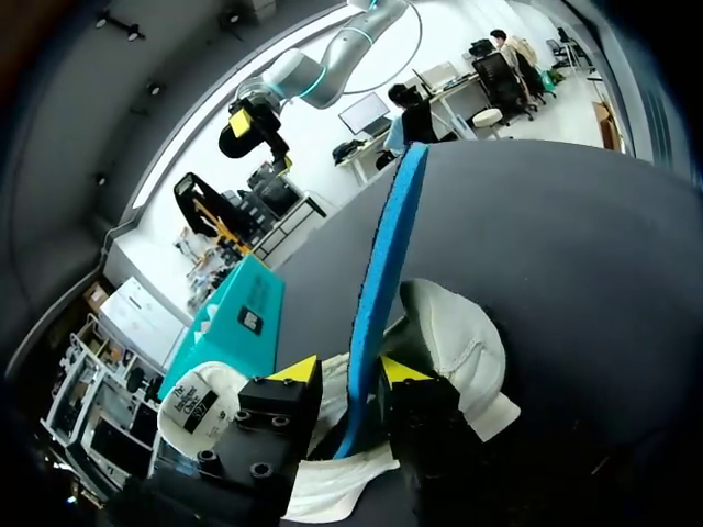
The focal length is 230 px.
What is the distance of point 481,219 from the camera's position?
27.8 centimetres

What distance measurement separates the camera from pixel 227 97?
82.88 inches

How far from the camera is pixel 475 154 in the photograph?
0.416 metres

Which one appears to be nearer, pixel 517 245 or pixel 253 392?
pixel 253 392

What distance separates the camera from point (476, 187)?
0.334 meters

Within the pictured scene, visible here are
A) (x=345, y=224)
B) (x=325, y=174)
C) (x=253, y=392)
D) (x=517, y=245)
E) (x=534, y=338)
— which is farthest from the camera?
(x=325, y=174)

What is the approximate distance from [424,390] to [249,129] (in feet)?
1.002

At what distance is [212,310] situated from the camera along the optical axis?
1.944ft

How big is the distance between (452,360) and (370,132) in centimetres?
308.3

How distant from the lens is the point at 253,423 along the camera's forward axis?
64mm

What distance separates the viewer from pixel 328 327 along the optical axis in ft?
1.161

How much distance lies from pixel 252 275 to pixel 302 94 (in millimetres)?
450

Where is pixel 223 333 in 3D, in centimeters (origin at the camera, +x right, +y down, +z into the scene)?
(-20.7, 10.5, 33.1)

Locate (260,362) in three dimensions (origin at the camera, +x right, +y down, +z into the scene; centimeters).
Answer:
(-15.3, 16.1, 35.7)

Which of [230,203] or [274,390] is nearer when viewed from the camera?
[274,390]

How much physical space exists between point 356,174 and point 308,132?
0.846 meters

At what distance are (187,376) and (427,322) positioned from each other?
14.8 centimetres

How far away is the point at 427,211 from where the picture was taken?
0.394 meters

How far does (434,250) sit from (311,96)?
1.433 feet

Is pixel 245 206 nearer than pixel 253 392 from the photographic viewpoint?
No

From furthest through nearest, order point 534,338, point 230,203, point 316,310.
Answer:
1. point 230,203
2. point 316,310
3. point 534,338

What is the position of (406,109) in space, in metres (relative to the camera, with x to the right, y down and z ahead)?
(0.471, -1.322, 1.545)

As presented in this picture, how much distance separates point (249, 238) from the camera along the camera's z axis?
2.440 metres
